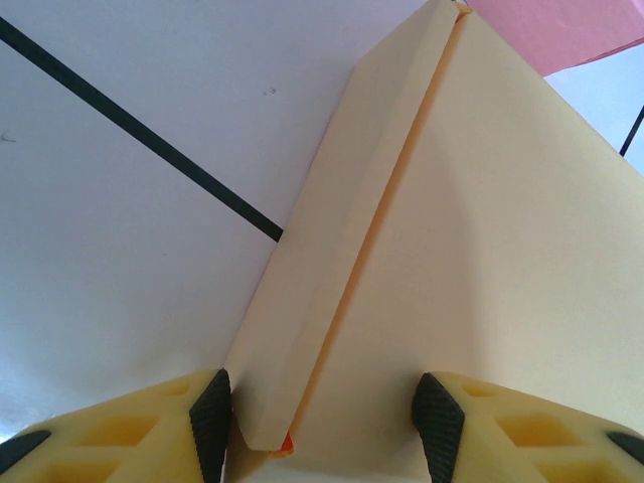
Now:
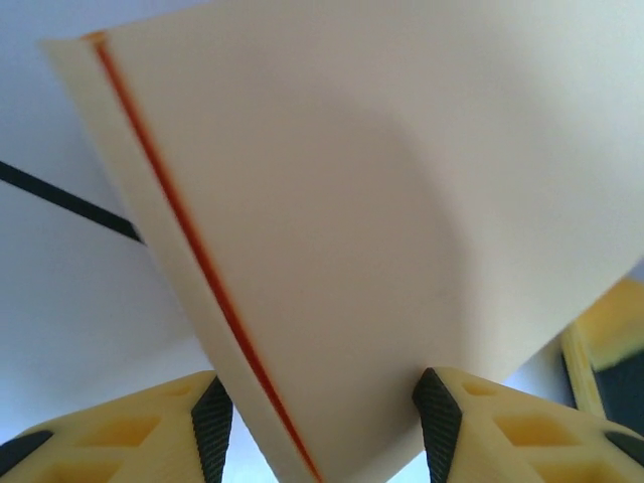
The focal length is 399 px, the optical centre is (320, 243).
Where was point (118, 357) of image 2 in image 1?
[171, 305]
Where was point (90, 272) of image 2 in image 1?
[159, 215]
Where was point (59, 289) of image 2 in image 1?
[128, 226]
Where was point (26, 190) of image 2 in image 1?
[114, 122]
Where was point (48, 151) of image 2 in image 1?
[141, 88]
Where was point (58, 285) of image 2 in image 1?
[127, 222]
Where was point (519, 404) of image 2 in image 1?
on the gripper
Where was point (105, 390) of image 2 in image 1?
[153, 337]
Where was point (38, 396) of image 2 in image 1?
[90, 331]
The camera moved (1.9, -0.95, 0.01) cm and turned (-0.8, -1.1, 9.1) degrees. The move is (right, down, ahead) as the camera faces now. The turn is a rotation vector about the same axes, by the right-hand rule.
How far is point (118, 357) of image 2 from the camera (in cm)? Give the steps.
In image 1: (171, 305)
Lens distortion: small
Without the rotation = (171, 305) rotated by (0.8, 1.1, -9.1) degrees = (191, 321)
Shift in x = 191 - 118 = 73 px
Pixels from centre = 191 - 320 = -129 px
Depth = (focal length · move right - pixels from centre · move ahead) / shift = (399 · 1.9 - (-129) · 0.01) / 73 = (758.1 - (-1.29)) / 73 = 759.39 / 73 = 10.4 cm
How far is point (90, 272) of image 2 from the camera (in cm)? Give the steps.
In image 1: (159, 215)
Lens distortion: small
Without the rotation = (159, 215) rotated by (0.8, 1.1, -9.1) degrees = (165, 235)
Shift in x = 165 - 90 = 75 px
Pixels from centre = 165 - 320 = -155 px
Depth = (focal length · move right - pixels from centre · move ahead) / shift = (399 · 1.9 - (-155) · 0.01) / 75 = (758.1 - (-1.55)) / 75 = 759.65 / 75 = 10.1 cm
